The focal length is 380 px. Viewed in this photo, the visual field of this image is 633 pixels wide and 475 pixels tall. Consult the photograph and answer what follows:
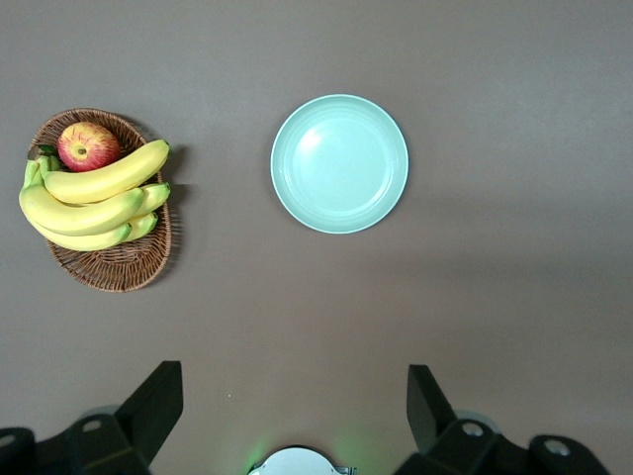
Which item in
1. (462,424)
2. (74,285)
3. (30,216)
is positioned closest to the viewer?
(462,424)

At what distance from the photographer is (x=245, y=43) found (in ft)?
1.778

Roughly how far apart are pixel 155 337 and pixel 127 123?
0.356 m

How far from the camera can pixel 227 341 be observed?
25.81 inches

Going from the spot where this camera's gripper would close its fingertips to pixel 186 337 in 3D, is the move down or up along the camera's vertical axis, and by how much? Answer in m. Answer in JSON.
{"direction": "down", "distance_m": 0.103}

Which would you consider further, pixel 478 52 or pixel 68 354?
pixel 68 354

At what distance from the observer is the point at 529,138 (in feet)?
1.827

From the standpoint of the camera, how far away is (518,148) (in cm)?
56.1

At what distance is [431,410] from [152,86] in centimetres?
59.5

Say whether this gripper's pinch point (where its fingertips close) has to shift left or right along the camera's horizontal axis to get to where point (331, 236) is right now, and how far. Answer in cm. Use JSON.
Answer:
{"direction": "right", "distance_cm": 3.0}

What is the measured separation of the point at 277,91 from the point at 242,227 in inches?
8.28

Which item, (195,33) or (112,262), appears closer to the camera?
(195,33)

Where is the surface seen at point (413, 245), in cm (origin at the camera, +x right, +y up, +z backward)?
(14.8, -0.6, -60.1)

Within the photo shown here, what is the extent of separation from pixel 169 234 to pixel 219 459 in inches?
17.52

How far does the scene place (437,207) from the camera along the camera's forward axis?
586 mm

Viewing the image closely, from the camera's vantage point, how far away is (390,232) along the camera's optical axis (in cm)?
59.7

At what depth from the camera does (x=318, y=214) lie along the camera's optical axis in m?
0.585

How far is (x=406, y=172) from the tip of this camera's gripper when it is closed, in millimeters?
436

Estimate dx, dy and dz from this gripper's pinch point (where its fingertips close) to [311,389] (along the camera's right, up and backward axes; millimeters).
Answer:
(-5, -196, -506)

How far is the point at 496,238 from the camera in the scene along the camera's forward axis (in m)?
0.594

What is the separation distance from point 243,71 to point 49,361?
0.607 m

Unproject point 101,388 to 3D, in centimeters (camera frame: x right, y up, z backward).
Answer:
(-39.6, -26.6, -69.0)

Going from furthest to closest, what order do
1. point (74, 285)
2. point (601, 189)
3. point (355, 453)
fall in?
1. point (355, 453)
2. point (74, 285)
3. point (601, 189)

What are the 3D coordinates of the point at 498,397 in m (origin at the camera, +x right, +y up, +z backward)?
(0.310, -0.269, -0.658)

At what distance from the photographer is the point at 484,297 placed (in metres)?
0.616

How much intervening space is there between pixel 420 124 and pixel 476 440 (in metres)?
0.522
